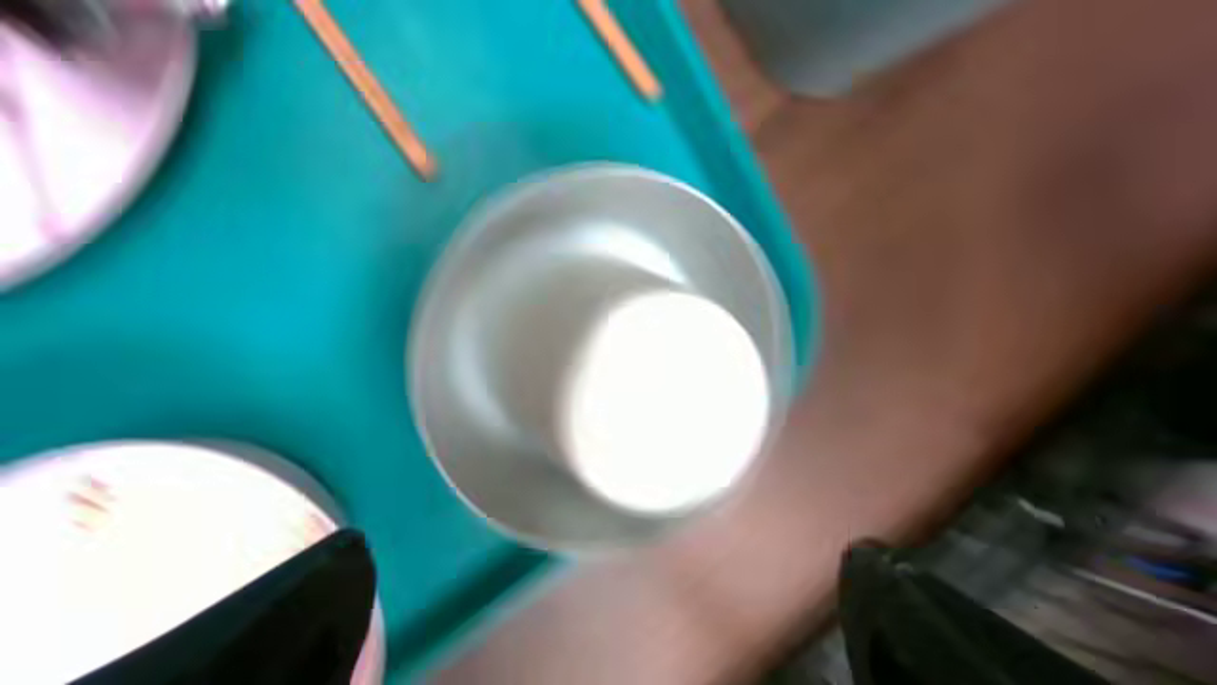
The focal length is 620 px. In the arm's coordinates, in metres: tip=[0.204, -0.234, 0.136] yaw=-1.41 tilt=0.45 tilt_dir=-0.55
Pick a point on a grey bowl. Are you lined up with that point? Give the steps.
Grey bowl: pixel (495, 343)
Going straight down, the gripper lands at: (502, 404)
Offset right in the image ≈ -0.002 m
Offset up in the image ≈ 0.020 m
Image right, in the arm's axes = (cos(yaw), sin(yaw)) = (cos(-1.41), sin(-1.41)) = (0.160, -0.987)
Image up, in the arm's axes = (-sin(yaw), cos(yaw)) = (0.987, 0.160)
Move = offset right × image right + offset up × image up = -0.002 × (0.160, -0.987) + 0.020 × (0.987, 0.160) = (0.019, 0.005) m
Target = tip + move = (0.204, -0.234) + (0.019, 0.005) = (0.223, -0.229) m
Length of the move = √(0.019² + 0.005²) = 0.01965 m
Lined up (within 0.02 m)? 0.01965 < 0.02, so yes
